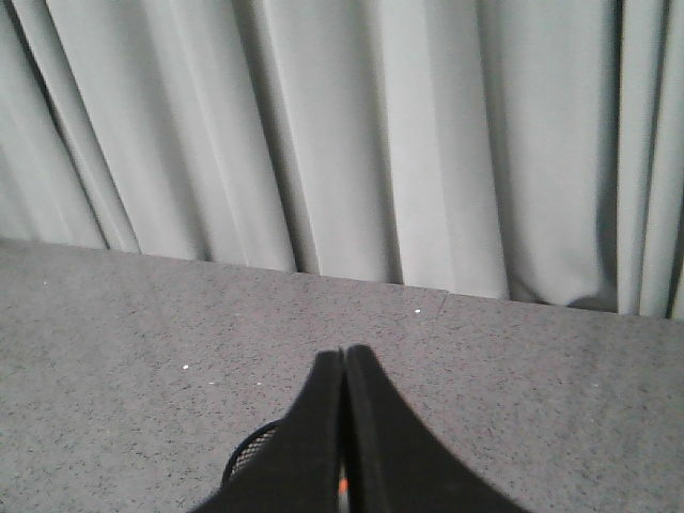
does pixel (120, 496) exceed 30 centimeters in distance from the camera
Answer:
Yes
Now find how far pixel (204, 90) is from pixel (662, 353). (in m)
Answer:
0.562
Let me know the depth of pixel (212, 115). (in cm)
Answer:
63.3
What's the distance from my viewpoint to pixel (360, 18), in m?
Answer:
0.553
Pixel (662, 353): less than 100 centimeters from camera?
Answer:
Yes
